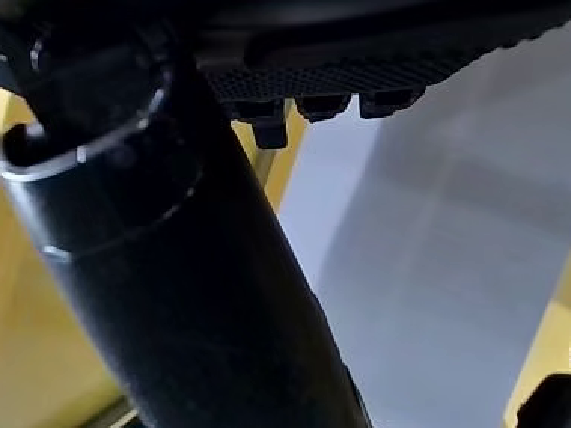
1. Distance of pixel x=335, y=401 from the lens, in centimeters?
around 8 centimeters
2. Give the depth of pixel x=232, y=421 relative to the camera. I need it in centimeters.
around 7 centimeters
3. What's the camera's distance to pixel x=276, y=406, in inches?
around 3 inches
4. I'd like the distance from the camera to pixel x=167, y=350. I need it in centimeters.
around 7 centimeters
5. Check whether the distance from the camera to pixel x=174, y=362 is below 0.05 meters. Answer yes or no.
no
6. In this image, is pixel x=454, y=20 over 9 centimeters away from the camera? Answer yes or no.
no
